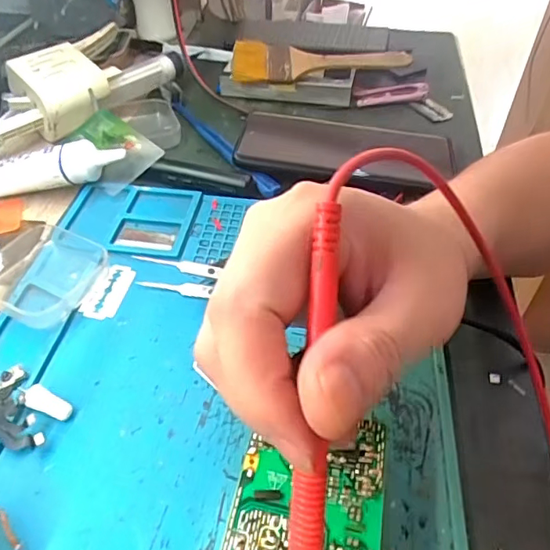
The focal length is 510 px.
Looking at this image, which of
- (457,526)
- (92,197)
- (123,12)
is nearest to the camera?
(457,526)

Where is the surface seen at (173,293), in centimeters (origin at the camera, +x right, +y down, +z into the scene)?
(-6.1, 1.1, 30.2)

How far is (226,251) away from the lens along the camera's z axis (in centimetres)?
33.5

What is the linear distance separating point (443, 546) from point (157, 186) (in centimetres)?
28.6

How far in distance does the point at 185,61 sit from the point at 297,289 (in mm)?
395

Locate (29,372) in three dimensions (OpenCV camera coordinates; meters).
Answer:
(-0.127, 0.050, 0.261)

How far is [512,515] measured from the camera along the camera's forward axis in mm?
224

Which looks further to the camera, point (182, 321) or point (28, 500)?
point (182, 321)

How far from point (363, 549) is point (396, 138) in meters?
0.327

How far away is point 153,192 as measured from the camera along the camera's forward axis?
14.52 inches

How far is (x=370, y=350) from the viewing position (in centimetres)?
13.1

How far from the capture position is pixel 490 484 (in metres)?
0.232

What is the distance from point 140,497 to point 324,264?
0.490 ft

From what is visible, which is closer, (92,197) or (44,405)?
(44,405)

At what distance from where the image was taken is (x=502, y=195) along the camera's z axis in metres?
0.282

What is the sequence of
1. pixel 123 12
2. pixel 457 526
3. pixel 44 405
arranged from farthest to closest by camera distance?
pixel 123 12
pixel 44 405
pixel 457 526

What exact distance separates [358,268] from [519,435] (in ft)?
0.503

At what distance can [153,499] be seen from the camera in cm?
22.4

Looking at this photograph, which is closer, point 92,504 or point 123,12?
point 92,504

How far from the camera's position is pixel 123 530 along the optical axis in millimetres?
215

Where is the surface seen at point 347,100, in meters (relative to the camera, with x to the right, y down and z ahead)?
(0.066, -0.161, 0.467)

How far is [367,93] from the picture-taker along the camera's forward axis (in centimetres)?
47.1

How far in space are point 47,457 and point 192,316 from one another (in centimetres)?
10.2
